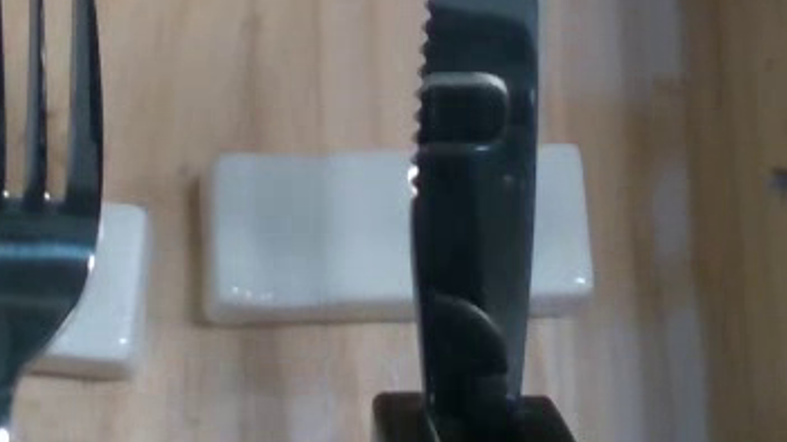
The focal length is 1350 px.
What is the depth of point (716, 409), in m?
0.266
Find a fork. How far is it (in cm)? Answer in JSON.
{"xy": [7, 252], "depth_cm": 24.8}
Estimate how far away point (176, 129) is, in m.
0.279
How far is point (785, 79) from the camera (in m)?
0.251
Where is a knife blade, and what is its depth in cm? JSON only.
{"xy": [476, 144], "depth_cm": 16.8}
